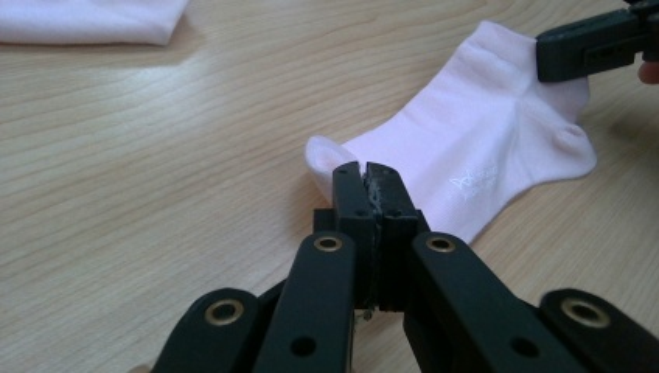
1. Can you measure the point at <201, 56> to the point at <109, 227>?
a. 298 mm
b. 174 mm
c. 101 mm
c
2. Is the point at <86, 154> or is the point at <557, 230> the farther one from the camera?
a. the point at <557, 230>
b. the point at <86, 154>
a
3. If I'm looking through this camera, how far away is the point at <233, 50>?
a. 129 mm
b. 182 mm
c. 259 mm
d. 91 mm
b
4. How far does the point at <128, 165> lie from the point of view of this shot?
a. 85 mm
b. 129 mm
b
